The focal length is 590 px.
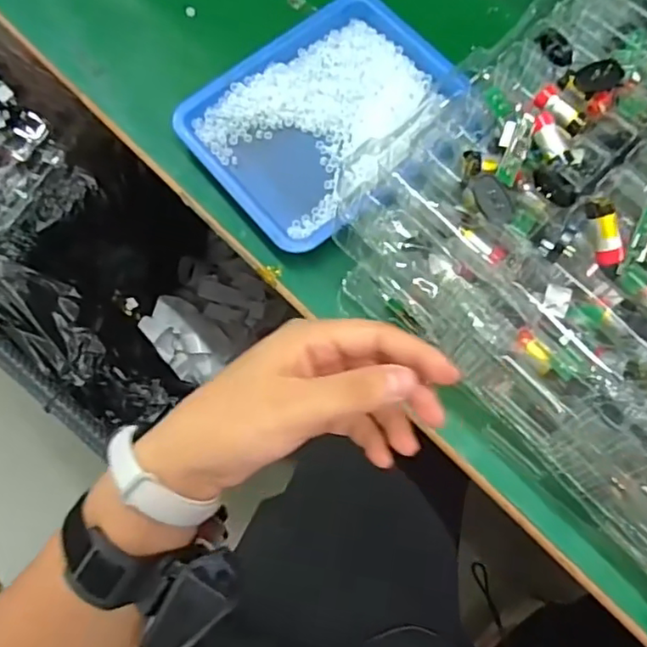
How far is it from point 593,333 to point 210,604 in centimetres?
27.0

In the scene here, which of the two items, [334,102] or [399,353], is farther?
[334,102]

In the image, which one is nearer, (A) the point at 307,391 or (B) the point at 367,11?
(A) the point at 307,391

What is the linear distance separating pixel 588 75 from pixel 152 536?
382mm

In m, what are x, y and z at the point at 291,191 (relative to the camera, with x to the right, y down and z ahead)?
(-0.026, -0.111, 0.498)

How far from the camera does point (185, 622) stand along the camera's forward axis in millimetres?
312

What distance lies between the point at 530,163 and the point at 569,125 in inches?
1.31

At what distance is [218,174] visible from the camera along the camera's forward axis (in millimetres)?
487

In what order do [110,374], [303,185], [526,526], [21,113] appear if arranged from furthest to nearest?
[21,113] > [110,374] > [303,185] > [526,526]

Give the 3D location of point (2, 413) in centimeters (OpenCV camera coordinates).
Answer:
(-81.8, 23.1, 153.3)

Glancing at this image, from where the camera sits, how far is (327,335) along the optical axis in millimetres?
301

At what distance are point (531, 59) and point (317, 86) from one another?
189mm

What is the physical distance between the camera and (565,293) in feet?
1.21

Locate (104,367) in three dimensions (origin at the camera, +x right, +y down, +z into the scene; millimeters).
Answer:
(-242, 48, 660)

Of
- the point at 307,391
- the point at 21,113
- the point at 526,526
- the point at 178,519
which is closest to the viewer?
the point at 307,391

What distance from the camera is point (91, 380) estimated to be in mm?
660

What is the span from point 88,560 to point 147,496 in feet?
0.17

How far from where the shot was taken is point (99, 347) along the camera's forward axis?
0.67 meters

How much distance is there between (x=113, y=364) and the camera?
0.66 metres

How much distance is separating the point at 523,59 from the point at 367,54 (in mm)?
169

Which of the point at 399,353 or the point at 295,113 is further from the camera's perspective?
the point at 295,113

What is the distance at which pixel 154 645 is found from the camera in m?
0.32

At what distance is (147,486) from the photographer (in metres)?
0.29
